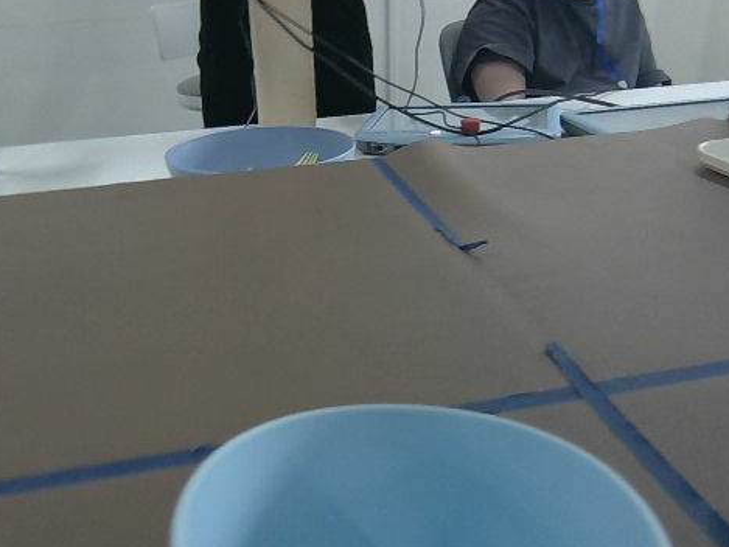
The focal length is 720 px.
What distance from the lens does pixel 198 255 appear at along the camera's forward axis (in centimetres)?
47.1

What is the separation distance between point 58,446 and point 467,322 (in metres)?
0.203

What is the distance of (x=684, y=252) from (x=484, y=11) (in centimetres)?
128.7

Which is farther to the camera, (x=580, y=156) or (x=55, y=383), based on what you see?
(x=580, y=156)

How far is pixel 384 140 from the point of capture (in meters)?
1.045

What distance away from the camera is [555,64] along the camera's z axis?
1.588m

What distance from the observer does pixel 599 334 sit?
1.177 feet

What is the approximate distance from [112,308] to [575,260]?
0.274 metres

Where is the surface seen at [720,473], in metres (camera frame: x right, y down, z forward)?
(0.129, 0.072, 0.265)

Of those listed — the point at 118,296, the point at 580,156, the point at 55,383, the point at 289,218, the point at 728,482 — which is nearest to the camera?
the point at 728,482

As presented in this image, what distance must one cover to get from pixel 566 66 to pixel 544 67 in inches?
1.95

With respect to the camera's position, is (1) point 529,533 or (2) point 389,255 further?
(2) point 389,255

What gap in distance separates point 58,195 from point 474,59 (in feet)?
3.819

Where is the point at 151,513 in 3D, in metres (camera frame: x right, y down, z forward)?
(-0.076, 0.086, 0.255)

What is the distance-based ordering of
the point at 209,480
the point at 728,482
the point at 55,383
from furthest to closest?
the point at 55,383 → the point at 728,482 → the point at 209,480

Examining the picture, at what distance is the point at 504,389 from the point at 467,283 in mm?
110

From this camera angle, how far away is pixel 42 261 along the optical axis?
47.3cm

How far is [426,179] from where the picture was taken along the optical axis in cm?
60.0

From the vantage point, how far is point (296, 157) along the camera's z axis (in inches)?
32.28

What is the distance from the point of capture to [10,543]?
243 mm

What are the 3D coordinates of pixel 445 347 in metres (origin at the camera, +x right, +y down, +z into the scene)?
(0.039, 0.036, 0.353)

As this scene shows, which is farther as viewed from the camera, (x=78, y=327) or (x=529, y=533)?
(x=78, y=327)

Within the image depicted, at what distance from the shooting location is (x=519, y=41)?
1565 mm
